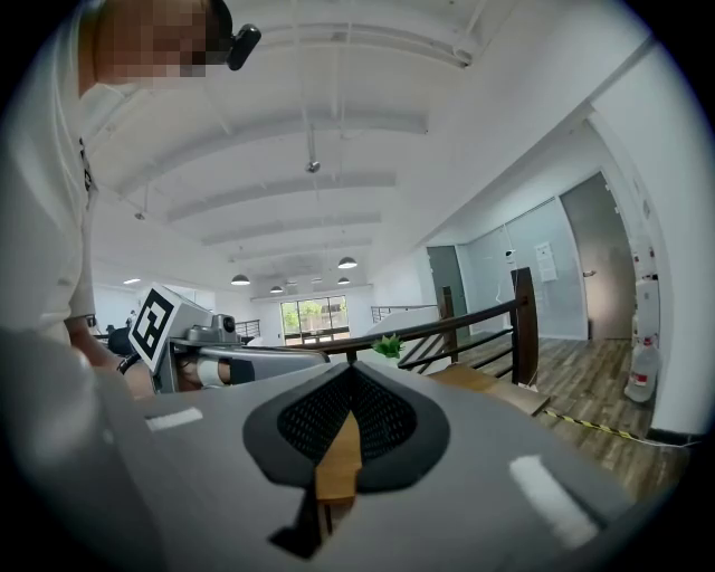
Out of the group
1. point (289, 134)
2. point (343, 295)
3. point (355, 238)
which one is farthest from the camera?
point (343, 295)

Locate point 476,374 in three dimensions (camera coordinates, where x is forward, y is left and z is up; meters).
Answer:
(0.761, -0.703, -0.540)

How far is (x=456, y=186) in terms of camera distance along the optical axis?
6.239ft

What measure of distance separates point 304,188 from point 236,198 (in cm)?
162.9

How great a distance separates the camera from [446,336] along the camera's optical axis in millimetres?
2606

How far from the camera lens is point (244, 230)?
4440 mm

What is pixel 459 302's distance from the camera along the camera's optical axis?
3.980 m

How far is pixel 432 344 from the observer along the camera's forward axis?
8.250 ft

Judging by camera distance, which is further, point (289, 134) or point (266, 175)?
point (266, 175)

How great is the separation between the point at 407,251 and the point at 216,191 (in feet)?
15.143

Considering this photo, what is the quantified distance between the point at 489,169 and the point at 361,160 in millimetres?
2436

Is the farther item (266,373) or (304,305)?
(304,305)

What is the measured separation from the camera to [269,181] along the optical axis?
3142 mm

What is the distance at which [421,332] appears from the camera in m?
1.056

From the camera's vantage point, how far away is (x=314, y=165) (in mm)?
1891

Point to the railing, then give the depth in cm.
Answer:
(480, 325), 380.7 cm

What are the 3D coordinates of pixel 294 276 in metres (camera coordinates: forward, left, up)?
(6.903, 2.489, 0.163)

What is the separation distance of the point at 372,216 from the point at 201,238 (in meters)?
5.423
